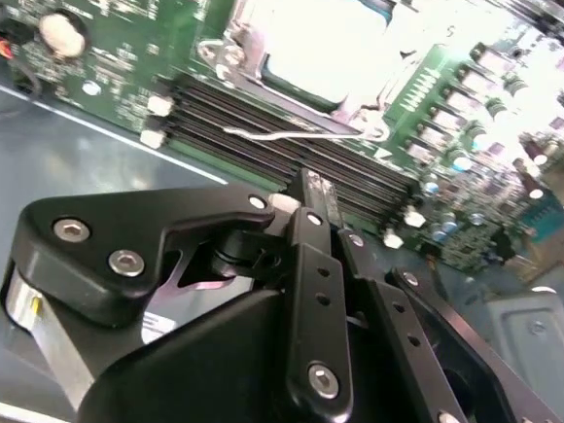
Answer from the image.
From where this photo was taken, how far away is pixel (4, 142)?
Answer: about 7.1 inches
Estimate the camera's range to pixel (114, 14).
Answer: about 7.1 inches
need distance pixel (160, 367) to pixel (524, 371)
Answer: about 7.1 inches
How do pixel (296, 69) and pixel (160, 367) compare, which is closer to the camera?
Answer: pixel (160, 367)
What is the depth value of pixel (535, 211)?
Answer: about 8.6 inches
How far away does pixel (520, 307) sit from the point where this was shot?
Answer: about 7.8 inches
